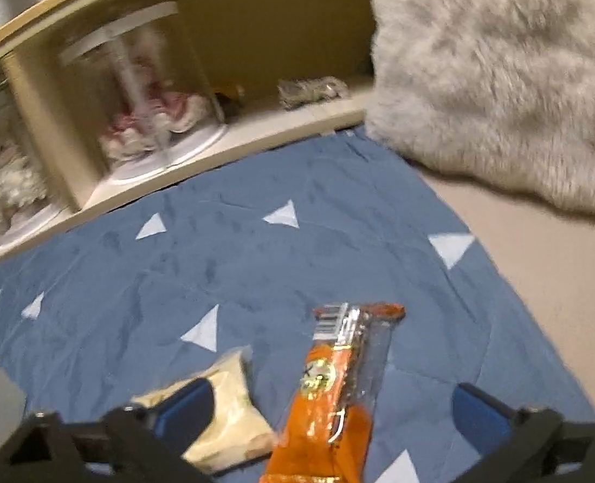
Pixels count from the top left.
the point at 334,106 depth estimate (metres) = 0.520
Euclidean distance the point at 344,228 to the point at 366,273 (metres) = 0.054
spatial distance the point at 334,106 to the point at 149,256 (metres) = 0.310
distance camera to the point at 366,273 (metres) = 0.285
